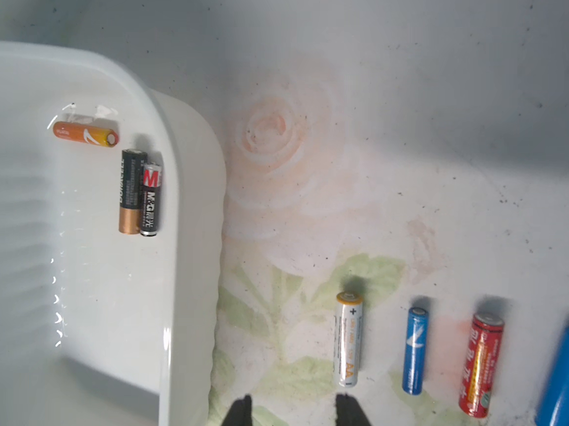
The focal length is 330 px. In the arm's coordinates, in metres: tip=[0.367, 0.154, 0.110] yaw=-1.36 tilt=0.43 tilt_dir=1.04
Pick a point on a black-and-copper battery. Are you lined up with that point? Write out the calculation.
Black-and-copper battery: pixel (131, 157)
Where the gripper would land: (286, 409)
Gap right in the image ≈ -0.125 m
Gap up in the image ≈ 0.066 m
Image right, in the arm's axes = (cos(yaw), sin(yaw)) = (cos(-1.36), sin(-1.36)) = (0.209, -0.978)
Image up, in the arm's axes = (-sin(yaw), cos(yaw)) = (0.978, 0.209)
Move = gap right * image right + gap up * image up = -0.125 * (0.209, -0.978) + 0.066 * (0.978, 0.209) = (0.038, 0.136) m
Target = tip + move = (0.367, 0.154) + (0.038, 0.136) = (0.405, 0.290) m
Length of the move = sqrt(0.038^2 + 0.136^2) = 0.141 m
Lined up (within 0.02 m)? 0.141 >= 0.02, so no
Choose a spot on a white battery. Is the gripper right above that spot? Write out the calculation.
White battery: pixel (348, 319)
Where the gripper would land: (286, 409)
Gap right in the image ≈ 0.006 m
Gap up in the image ≈ -0.012 m, after correcting for the viewing angle (in raw pixels, the point is above the landing spot)
Image right, in the arm's axes = (cos(yaw), sin(yaw)) = (cos(-1.36), sin(-1.36)) = (0.209, -0.978)
Image up, in the arm's axes = (-sin(yaw), cos(yaw)) = (0.978, 0.209)
Move = gap right * image right + gap up * image up = 0.006 * (0.209, -0.978) + (-0.012) * (0.978, 0.209) = (-0.010, -0.008) m
Target = tip + move = (0.367, 0.154) + (-0.010, -0.008) = (0.357, 0.146) m
Length of the move = sqrt((-0.010)^2 + (-0.008)^2) = 0.013 m
Lined up (within 0.02 m)? 0.013 < 0.02, so yes
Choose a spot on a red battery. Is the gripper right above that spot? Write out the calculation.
Red battery: pixel (486, 335)
Where the gripper would land: (286, 409)
Gap right in the image ≈ 0.070 m
Gap up in the image ≈ -0.011 m, after correcting for the viewing angle (in raw pixels, the point is above the landing spot)
Image right, in the arm's axes = (cos(yaw), sin(yaw)) = (cos(-1.36), sin(-1.36)) = (0.209, -0.978)
Image up, in the arm's axes = (-sin(yaw), cos(yaw)) = (0.978, 0.209)
Move = gap right * image right + gap up * image up = 0.070 * (0.209, -0.978) + (-0.011) * (0.978, 0.209) = (0.004, -0.071) m
Target = tip + move = (0.367, 0.154) + (0.004, -0.071) = (0.371, 0.083) m
Length of the move = sqrt(0.004^2 + (-0.071)^2) = 0.071 m
Lined up (within 0.02 m)? 0.071 >= 0.02, so no
